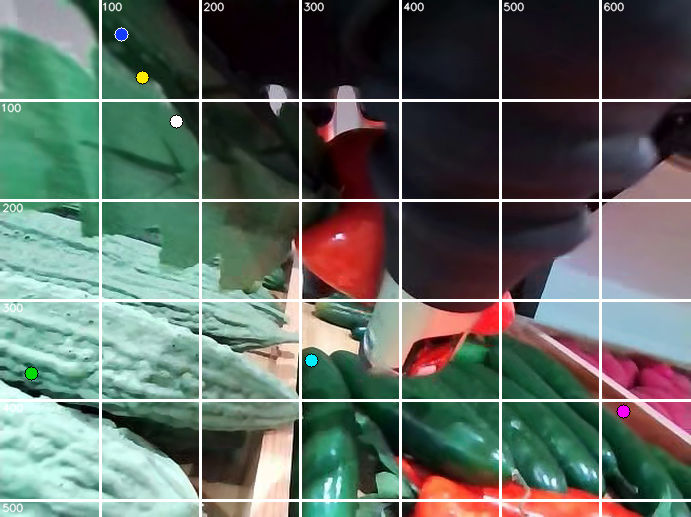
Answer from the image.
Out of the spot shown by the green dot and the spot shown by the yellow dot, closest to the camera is the spot shown by the yellow dot.
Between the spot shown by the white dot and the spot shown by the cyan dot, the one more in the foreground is the spot shown by the white dot.
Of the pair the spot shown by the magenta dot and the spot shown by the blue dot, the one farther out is the spot shown by the magenta dot.
